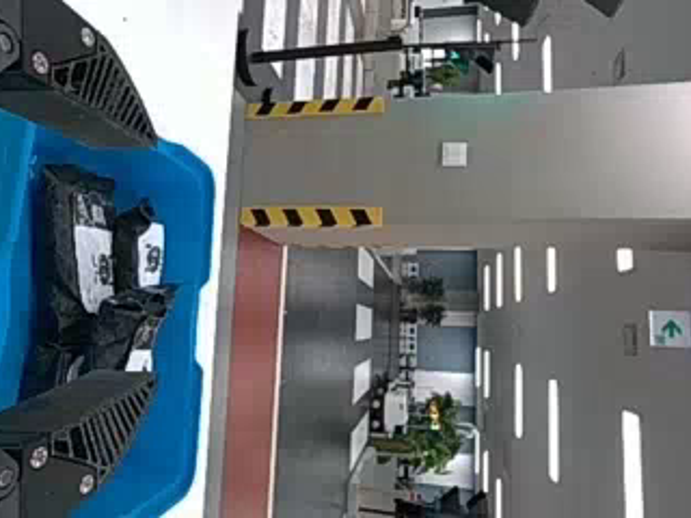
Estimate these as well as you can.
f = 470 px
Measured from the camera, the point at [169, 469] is 0.43 metres away.
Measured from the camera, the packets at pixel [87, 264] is 0.34 metres away.
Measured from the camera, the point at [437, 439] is 8.99 metres away.
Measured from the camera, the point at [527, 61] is 7.22 metres away.
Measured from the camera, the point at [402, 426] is 9.04 metres away.
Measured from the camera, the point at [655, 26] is 3.71 metres away.
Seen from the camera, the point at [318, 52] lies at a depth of 2.65 metres.
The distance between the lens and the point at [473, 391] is 12.09 metres.
